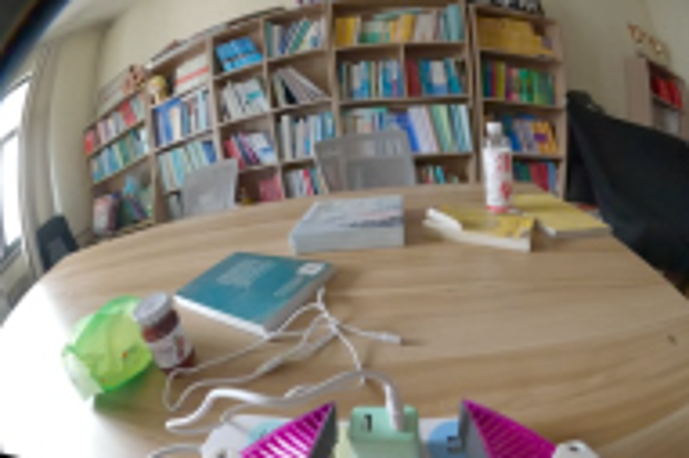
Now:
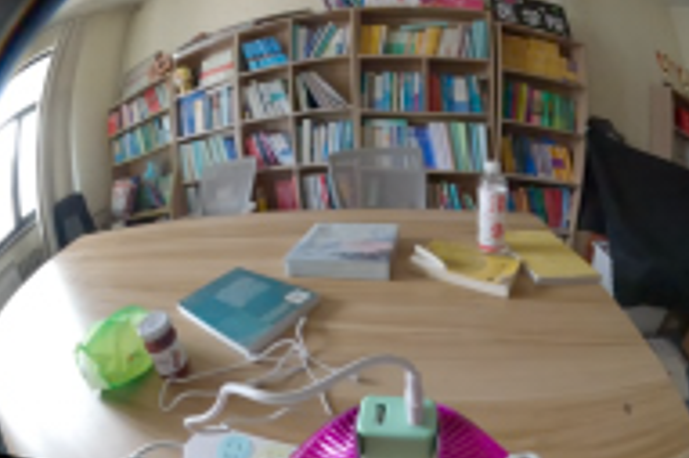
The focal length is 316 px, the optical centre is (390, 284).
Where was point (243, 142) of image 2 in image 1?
[222, 144]
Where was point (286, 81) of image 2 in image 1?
[262, 79]
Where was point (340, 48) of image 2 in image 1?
[316, 42]
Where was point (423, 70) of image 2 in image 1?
[401, 56]
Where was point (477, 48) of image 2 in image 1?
[452, 31]
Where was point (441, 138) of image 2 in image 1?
[423, 122]
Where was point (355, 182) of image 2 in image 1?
[339, 172]
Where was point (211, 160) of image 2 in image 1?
[190, 166]
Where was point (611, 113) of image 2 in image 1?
[588, 85]
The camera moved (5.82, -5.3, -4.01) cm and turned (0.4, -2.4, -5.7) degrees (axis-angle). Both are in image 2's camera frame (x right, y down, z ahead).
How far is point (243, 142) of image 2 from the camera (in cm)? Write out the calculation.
Match in image 1: (222, 144)
Lens distortion: too large to triangulate
Depth by eye ≈ 178.9 cm
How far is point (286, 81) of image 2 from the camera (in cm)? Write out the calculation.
Match in image 1: (262, 79)
Lens distortion: too large to triangulate
Depth by eye ≈ 162.6 cm
